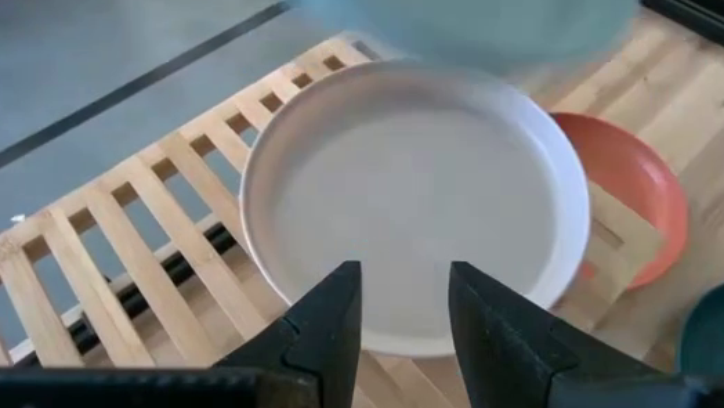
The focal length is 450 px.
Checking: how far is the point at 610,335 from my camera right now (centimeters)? 38.0 centimeters, roughly.
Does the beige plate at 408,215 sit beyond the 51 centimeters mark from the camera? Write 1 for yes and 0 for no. 0
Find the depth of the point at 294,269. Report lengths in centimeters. About 23.6 centimeters.
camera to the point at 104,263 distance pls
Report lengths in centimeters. Somewhere near 25.6 centimeters.
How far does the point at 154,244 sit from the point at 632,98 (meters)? It's about 0.528 meters.
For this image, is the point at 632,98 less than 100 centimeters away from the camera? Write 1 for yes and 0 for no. 1
